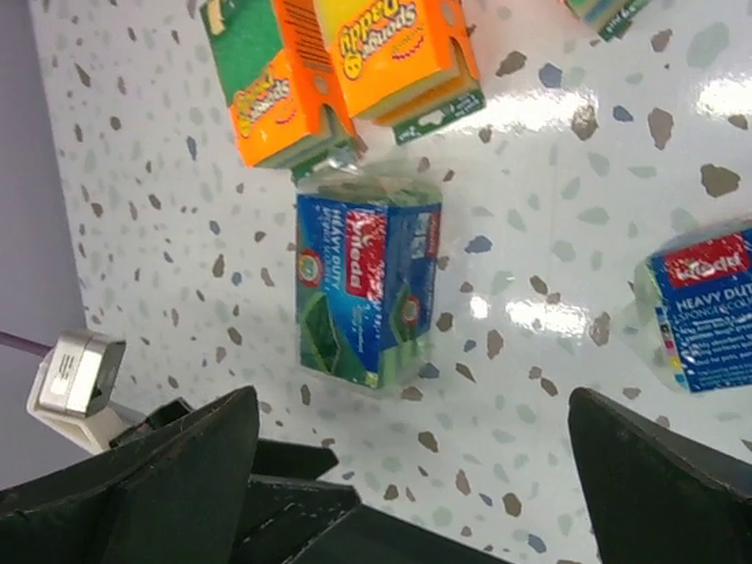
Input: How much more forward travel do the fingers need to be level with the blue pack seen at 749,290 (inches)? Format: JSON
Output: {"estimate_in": 2.7}
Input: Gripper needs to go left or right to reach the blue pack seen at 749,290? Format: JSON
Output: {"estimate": "right"}
